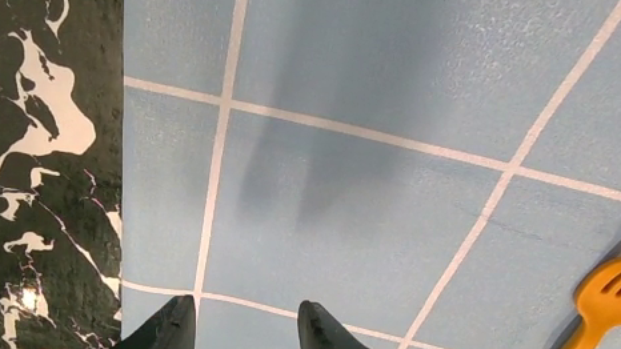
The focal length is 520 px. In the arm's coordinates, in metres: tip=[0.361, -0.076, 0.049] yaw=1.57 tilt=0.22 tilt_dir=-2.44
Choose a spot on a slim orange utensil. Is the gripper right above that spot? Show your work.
Slim orange utensil: at (615, 295)
Spot straight below the gripper: (264, 233)
Gap right in the picture: about 0.114 m
Gap up in the picture: about -0.006 m
Picture right, in the arm's axes = (cos(yaw), sin(yaw)) = (cos(1.57), sin(1.57)) = (0.001, 1.000)
Picture up, in the arm's axes = (-sin(yaw), cos(yaw)) = (-1.000, 0.001)
Move = gap right * picture right + gap up * picture up = 0.114 * (0.001, 1.000) + (-0.006) * (-1.000, 0.001) = (0.006, 0.114) m
New position = tip + move = (0.361, -0.076) + (0.006, 0.114) = (0.367, 0.038) m
Length of the move = sqrt(0.006^2 + 0.114^2) = 0.114 m
Lined up (within 0.02 m)? 0.114 >= 0.02, so no
